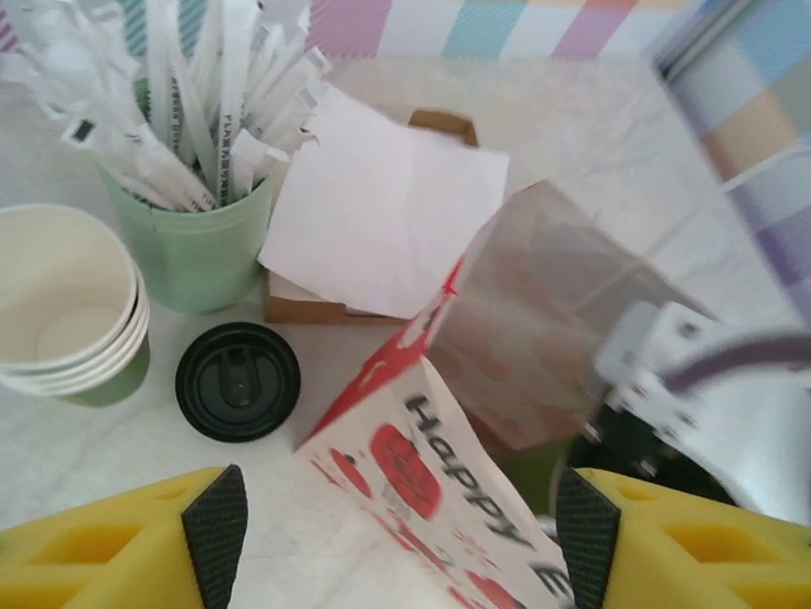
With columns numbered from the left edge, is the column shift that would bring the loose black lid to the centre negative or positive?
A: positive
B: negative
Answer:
A: positive
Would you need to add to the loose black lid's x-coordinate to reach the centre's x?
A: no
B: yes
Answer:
B: yes
